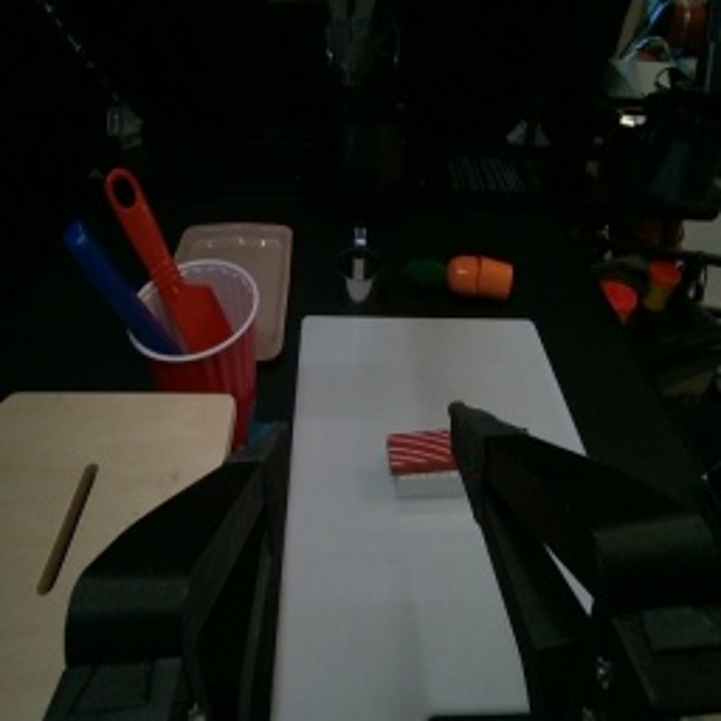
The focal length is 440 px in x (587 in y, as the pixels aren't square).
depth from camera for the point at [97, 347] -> 49.3 centimeters
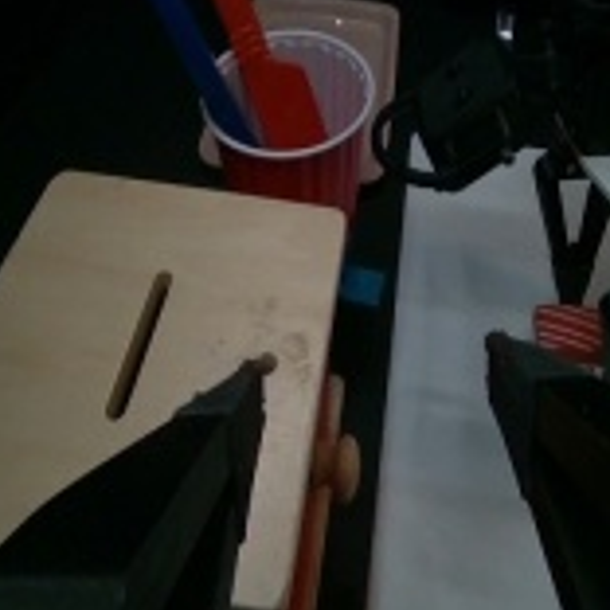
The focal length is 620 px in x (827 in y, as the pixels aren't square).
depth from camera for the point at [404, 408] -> 36.1 centimeters
